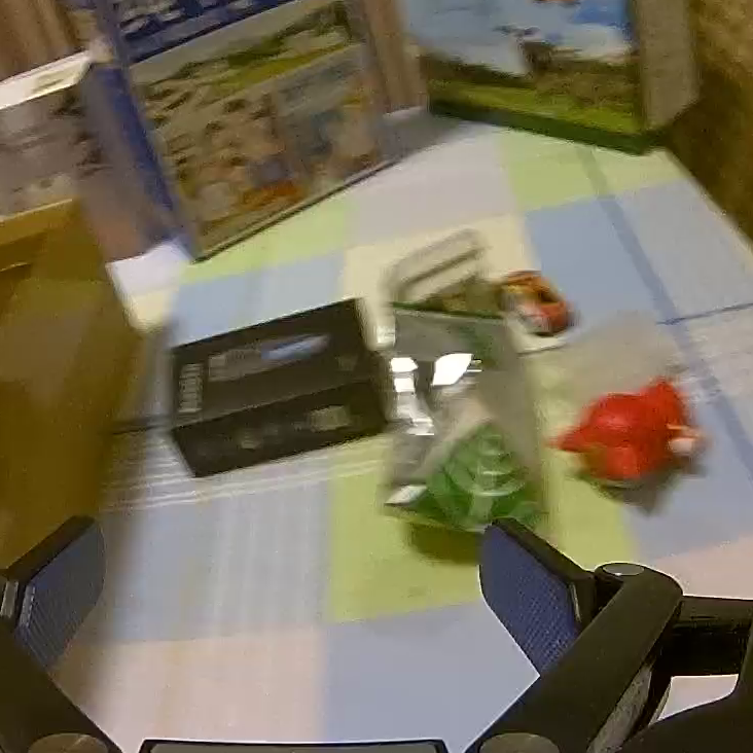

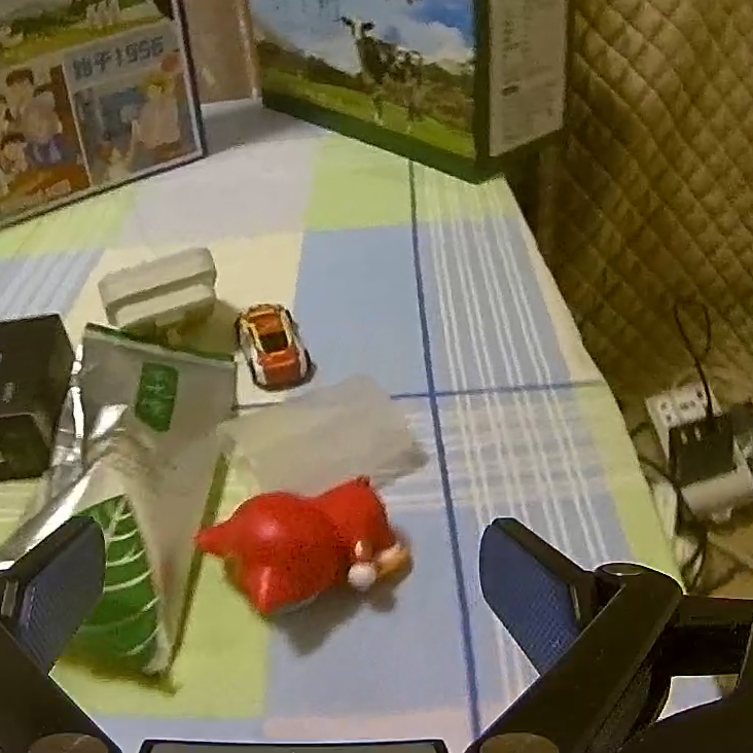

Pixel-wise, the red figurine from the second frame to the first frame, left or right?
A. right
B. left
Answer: A
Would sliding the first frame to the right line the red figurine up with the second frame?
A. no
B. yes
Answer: A
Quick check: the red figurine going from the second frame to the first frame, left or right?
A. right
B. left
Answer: A
